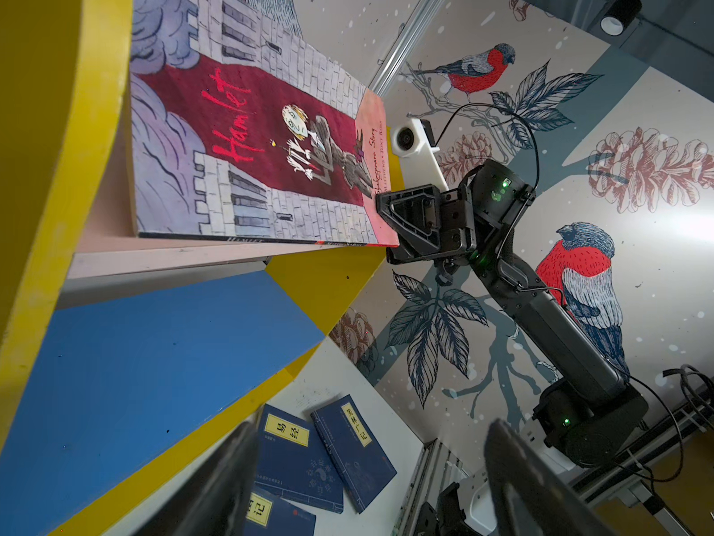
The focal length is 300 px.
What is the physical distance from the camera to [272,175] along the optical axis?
0.18 metres

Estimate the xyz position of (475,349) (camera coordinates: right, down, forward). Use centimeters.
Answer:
(31.3, 19.8, 78.4)

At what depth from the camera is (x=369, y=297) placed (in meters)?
0.91

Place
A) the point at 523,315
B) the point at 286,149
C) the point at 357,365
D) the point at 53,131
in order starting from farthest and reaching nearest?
1. the point at 357,365
2. the point at 523,315
3. the point at 286,149
4. the point at 53,131

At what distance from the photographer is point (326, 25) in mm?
628

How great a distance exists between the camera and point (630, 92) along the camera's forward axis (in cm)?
58.5

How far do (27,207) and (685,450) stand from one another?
1.03 metres

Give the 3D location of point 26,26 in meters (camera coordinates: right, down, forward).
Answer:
(-0.096, -0.066, 0.091)

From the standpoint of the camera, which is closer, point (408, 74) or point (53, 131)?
point (53, 131)

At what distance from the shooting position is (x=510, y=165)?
0.70m

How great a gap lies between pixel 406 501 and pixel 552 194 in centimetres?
71.0

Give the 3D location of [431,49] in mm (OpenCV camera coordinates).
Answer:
(198, -540, 777)

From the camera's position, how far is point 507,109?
0.70 m

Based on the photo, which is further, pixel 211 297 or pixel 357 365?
pixel 357 365

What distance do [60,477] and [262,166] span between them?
0.31 metres

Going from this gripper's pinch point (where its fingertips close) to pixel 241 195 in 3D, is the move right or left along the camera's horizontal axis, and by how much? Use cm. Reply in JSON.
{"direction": "left", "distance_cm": 6.2}

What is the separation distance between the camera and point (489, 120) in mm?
716

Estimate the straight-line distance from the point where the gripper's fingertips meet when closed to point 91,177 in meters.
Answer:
0.12

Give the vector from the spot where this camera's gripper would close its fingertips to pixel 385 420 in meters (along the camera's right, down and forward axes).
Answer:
(0.074, 0.323, 0.700)

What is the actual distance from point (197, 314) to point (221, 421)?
0.18 metres

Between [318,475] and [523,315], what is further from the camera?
[318,475]

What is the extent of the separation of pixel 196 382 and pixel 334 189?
32.6cm

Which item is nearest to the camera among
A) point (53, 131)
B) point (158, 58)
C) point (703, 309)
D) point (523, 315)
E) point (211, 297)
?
point (53, 131)

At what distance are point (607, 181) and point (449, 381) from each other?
0.58 m

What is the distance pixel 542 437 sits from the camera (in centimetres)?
43.5

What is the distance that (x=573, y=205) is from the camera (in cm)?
65.3

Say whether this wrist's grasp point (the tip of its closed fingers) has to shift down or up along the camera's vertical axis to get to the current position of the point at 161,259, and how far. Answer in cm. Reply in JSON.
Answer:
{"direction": "up", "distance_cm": 5.3}
